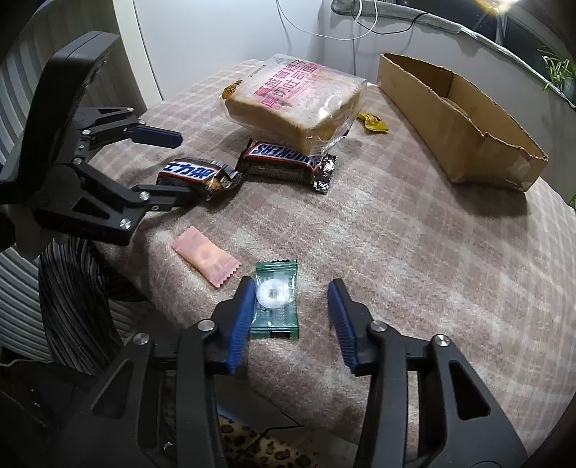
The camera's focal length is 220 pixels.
How far does the camera sit from point (472, 200)?
Answer: 0.157m
Roughly how far is point (234, 46) from point (300, 243) in the actual scene?
Answer: 0.514m
Which is at a greater distance from the camera, point (234, 46) or point (262, 328)?
Answer: Point (234, 46)
Length of the straight line joining point (283, 80) and point (472, 200)?
Answer: 0.204m
how far between point (262, 328) and point (205, 46)
Answer: 0.515m
Point (283, 80) is how far from the camera?
Answer: 0.158m
